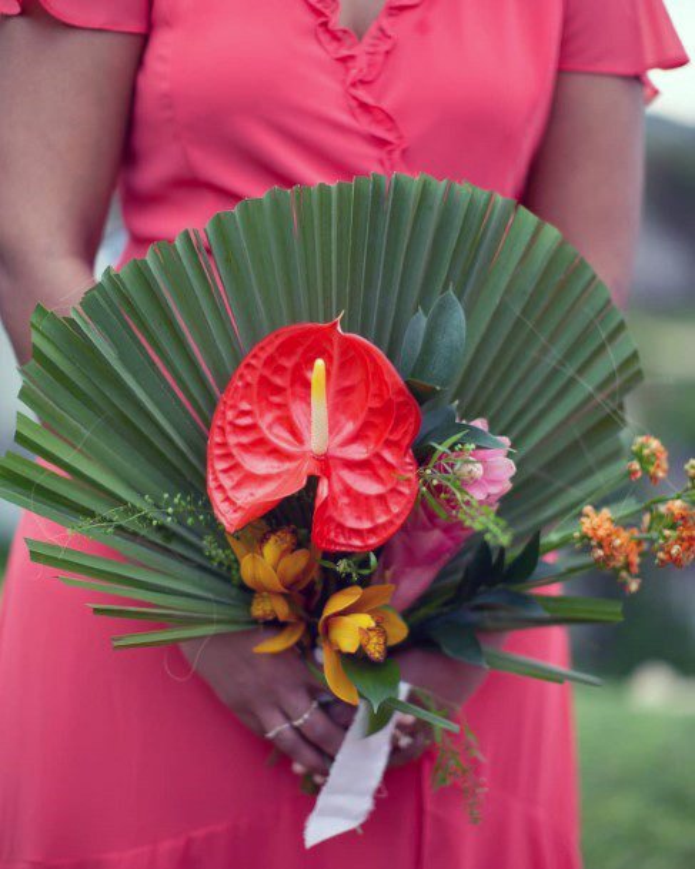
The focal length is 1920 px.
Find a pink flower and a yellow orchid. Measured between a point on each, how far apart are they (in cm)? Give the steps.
Pink flower: at (438, 531), depth ~ 134.5 cm
Yellow orchid: at (274, 578), depth ~ 133.0 cm
Offset in the image plane ~ 11.9 cm
Depth offset = 134.5 - 133.0 = 1.5 cm
Total distance = sqrt(offset in the image plane**2 + depth offset**2) = sqrt(11.9**2 + 1.5**2) = 12.0 cm
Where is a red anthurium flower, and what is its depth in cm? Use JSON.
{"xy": [316, 435], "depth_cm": 127.7}
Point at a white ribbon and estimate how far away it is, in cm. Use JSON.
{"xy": [351, 778], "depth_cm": 141.2}
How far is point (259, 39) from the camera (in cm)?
146.6
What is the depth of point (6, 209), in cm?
147.5
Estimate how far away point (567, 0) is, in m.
1.576
